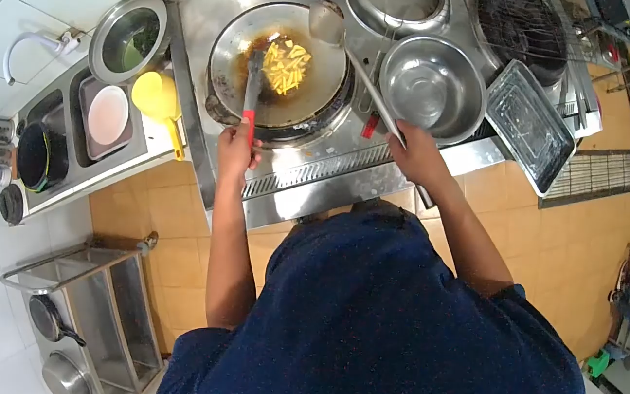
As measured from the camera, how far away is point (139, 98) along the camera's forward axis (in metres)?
0.673

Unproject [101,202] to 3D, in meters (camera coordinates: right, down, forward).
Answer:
(-1.317, 0.031, 1.511)

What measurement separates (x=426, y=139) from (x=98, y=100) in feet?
3.523

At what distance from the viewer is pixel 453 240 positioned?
0.432 metres

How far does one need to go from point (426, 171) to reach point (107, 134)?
3.302 ft

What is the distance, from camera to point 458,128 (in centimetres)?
71.9

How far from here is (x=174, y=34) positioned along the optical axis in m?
0.696

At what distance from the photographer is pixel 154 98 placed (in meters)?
0.688

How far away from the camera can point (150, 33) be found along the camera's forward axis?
2.459 ft

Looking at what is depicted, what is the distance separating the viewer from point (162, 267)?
5.117 feet

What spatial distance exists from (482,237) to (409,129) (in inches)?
8.42

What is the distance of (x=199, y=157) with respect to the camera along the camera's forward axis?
29.69 inches

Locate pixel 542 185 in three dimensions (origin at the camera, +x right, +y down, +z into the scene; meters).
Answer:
(0.676, -0.034, 0.693)

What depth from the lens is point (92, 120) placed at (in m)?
0.855

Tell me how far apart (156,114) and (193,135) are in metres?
0.130

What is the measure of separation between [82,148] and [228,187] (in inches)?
32.65

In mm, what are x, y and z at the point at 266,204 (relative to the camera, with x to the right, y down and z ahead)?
(-123, 20, 761)

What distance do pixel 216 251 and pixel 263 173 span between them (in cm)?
34.0
